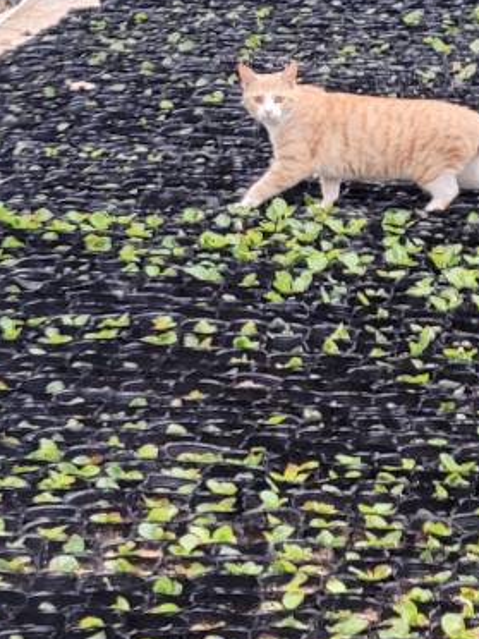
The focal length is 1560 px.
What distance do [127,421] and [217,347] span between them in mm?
533

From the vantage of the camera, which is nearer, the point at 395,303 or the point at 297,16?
the point at 395,303

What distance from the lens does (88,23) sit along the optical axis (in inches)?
324

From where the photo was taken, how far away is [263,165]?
6.43 meters

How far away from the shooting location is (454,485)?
4.27 metres

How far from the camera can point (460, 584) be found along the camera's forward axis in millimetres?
3827

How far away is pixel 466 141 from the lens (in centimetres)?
590

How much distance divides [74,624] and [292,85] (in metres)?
2.90

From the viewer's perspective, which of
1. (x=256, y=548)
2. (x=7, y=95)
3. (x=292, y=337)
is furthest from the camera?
(x=7, y=95)

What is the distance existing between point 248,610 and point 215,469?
0.65m

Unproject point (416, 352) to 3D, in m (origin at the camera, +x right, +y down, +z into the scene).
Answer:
(0.56, 0.11, 4.97)

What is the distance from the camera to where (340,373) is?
488 centimetres

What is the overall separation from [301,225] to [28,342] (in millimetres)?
1251

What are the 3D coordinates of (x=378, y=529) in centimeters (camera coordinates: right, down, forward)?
(37, 55, 408)

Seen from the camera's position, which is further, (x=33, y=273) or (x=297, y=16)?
(x=297, y=16)

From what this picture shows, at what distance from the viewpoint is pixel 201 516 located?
4.14m

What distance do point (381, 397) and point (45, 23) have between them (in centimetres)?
447

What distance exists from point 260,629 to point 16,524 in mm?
795

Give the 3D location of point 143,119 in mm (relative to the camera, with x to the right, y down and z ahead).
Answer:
(-426, -886, 6927)

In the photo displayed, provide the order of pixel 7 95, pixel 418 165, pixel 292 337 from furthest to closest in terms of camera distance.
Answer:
pixel 7 95 > pixel 418 165 > pixel 292 337

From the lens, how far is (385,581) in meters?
3.89

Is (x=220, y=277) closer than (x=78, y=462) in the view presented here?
No

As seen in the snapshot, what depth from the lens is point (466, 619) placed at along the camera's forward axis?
146 inches
